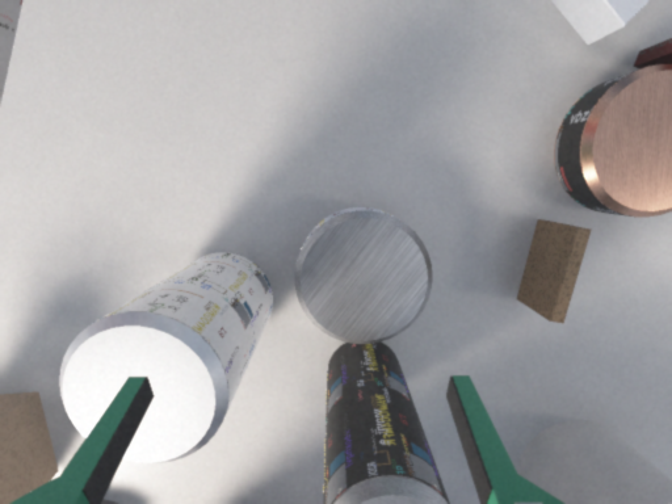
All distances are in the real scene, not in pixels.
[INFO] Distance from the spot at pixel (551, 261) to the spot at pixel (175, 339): 216 millimetres
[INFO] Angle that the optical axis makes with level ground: 79 deg
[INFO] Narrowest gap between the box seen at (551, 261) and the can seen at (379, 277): 71 millimetres
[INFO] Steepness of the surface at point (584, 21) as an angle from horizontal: 90 deg
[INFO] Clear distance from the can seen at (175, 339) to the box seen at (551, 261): 171 millimetres
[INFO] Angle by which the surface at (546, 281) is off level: 90 deg
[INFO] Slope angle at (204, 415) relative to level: 0 deg
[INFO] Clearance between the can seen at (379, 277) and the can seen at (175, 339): 20 millimetres
